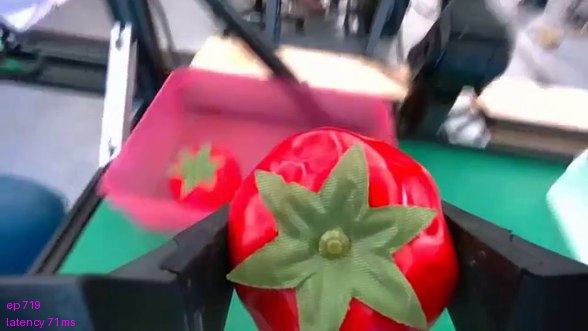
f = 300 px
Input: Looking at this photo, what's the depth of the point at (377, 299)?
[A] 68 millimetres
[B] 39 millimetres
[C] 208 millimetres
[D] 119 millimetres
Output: A
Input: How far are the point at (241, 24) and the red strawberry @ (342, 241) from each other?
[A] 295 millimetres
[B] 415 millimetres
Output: A
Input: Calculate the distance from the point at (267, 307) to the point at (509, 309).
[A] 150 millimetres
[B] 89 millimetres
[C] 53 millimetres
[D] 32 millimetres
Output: C
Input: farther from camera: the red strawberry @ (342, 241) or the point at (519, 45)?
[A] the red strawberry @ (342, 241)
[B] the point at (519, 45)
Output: B
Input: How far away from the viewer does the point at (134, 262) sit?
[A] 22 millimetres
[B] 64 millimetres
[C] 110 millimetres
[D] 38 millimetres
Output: B
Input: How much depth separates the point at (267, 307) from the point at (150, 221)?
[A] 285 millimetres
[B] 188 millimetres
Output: B
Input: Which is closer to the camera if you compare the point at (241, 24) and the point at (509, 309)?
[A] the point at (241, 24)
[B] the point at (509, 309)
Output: B
